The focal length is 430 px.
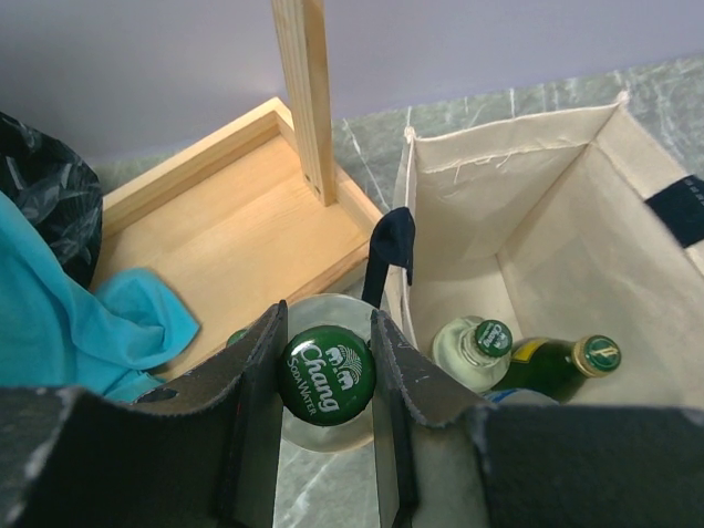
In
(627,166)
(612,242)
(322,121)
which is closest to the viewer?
(627,166)

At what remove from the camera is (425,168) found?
0.290 m

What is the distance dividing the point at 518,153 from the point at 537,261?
16.4 cm

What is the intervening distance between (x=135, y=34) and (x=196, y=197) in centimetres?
18.3

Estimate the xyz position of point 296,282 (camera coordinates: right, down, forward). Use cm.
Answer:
(-6.4, 2.1, 49.5)

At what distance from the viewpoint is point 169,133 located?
544 mm

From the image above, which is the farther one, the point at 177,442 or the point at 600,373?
the point at 600,373

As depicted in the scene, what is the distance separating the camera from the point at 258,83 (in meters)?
0.510

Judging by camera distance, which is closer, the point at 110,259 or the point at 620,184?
the point at 620,184

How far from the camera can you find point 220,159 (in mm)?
532

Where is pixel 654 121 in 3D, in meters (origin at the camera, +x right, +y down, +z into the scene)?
(0.417, -0.197, 0.592)

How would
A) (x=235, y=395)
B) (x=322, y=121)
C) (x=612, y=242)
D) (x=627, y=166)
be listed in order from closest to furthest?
(x=235, y=395) < (x=627, y=166) < (x=612, y=242) < (x=322, y=121)

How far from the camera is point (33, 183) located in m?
0.461

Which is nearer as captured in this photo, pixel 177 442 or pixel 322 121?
pixel 177 442

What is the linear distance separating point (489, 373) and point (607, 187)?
0.520 ft

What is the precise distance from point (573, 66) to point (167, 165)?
0.558m

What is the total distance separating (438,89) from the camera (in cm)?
58.3

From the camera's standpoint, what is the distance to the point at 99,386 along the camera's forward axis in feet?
1.390

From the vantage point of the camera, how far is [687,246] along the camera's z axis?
0.261 meters

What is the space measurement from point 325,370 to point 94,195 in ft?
1.590

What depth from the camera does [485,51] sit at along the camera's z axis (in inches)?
21.26

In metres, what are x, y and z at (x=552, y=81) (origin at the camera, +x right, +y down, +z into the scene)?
(0.287, -0.261, 0.615)
